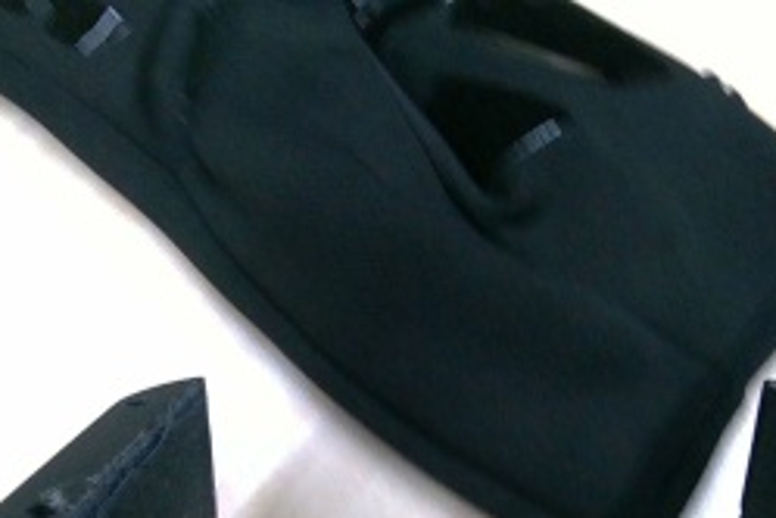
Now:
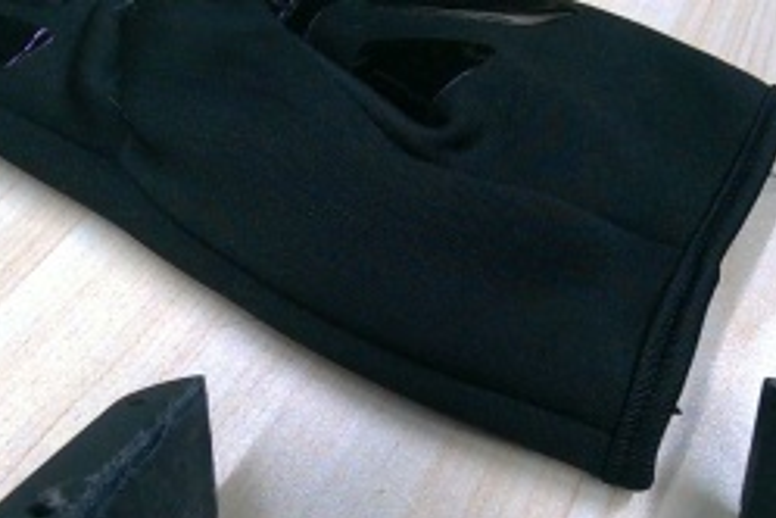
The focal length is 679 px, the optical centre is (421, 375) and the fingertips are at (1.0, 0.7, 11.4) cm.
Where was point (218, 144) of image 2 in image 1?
[280, 186]
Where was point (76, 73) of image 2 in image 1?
[148, 75]
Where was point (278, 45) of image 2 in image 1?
[352, 75]
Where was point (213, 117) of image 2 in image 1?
[277, 151]
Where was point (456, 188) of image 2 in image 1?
[503, 270]
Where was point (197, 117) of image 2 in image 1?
[261, 148]
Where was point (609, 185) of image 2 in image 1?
[656, 287]
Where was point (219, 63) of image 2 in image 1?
[294, 93]
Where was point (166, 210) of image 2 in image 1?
[220, 239]
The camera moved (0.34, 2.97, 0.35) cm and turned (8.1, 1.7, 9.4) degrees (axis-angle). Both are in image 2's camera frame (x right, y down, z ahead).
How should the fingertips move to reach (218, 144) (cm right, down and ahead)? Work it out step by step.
Same point in image 1: (280, 186)
Lens distortion: small
Corrected for the turn = (280, 186) rotated by (-8.1, -1.7, -9.4) degrees = (242, 311)
Parallax in y = 311 - 144 = 167 px
Pixels from centre = 311 - 375 = -64 px
Depth = (focal length * move down - pixels from centre * move ahead) / parallax = (679 * 2.97 - (-64) * 0.35) / 167 = (2016.63 - (-22.4)) / 167 = 2039.03 / 167 = 12.2 cm
Right of the camera = (x - centre x) * depth / focal length = (218 - 421) * 12.2 / 679 = -3.6 cm
Down from the camera = (y - centre y) * depth / focal length = (144 - 375) * 12.2 / 679 = -4.2 cm
Offset = (right, down, depth) - fingertips = (-3.6, -4.2, 12.2) - (1.0, 0.7, 11.4) = (-4.6, -4.9, 0.8) cm
Is that point where the fingertips would close? no
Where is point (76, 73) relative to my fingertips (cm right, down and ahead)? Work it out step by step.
Same point in image 1: (148, 75)
Lens distortion: small
Corrected for the turn = (148, 75) rotated by (-8.1, -1.7, -9.4) degrees = (101, 228)
Parallax in y = 228 - 73 = 155 px
Pixels from centre = 228 - 375 = -147 px
Depth = (focal length * move down - pixels from centre * move ahead) / parallax = (679 * 2.97 - (-147) * 0.35) / 155 = (2016.63 - (-51.45)) / 155 = 2068.08 / 155 = 13.3 cm
Right of the camera = (x - centre x) * depth / focal length = (76 - 421) * 13.3 / 679 = -6.8 cm
Down from the camera = (y - centre y) * depth / focal length = (73 - 375) * 13.3 / 679 = -5.9 cm
Offset = (right, down, depth) - fingertips = (-6.8, -5.9, 13.3) - (1.0, 0.7, 11.4) = (-7.8, -6.6, 1.9) cm
Is that point where the fingertips would close? no
